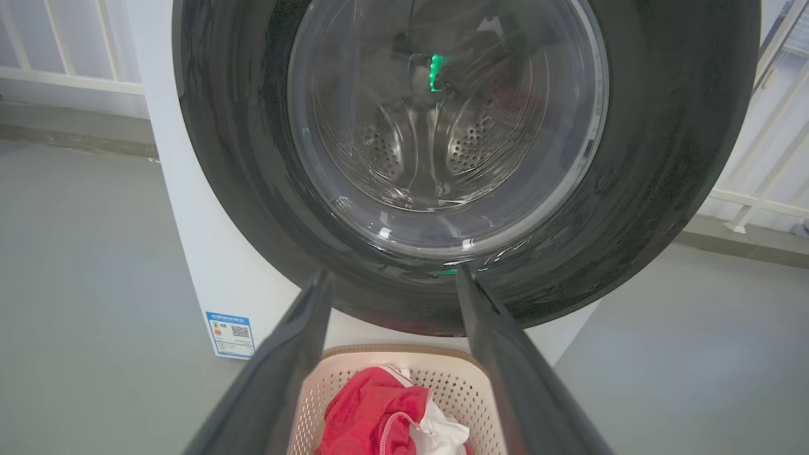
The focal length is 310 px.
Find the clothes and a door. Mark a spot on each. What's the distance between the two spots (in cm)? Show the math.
Clothes: at (367, 411), depth ≈ 34.6 cm
Door: at (663, 157), depth ≈ 26.9 cm
Difference in the image plane ≈ 38.5 cm
Depth difference = 34.6 - 26.9 = 7.7 cm
Total distance = √(difference in the image plane² + depth difference²) = √(38.5² + 7.7²) = 39.3 cm
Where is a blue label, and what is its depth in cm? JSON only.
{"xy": [230, 333], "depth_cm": 46.0}
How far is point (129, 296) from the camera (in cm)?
55.4
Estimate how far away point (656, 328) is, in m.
0.762
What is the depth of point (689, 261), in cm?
107.9
